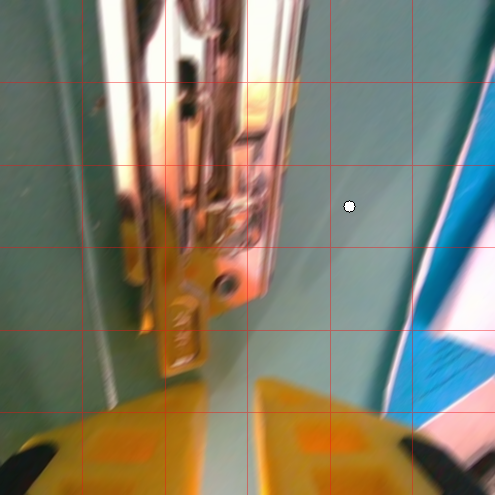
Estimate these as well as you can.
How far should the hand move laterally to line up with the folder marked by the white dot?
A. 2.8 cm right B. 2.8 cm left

A.

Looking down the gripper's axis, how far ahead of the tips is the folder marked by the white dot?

1.8 cm

